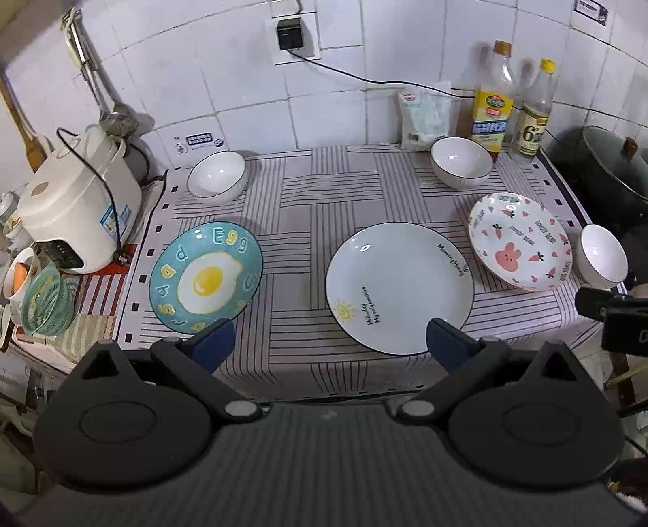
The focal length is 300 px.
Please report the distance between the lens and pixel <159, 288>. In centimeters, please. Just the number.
43
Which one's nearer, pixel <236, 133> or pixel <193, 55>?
pixel <193, 55>
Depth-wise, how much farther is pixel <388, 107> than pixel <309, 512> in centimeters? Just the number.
44
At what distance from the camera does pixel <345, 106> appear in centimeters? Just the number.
47
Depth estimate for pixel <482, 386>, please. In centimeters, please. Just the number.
7
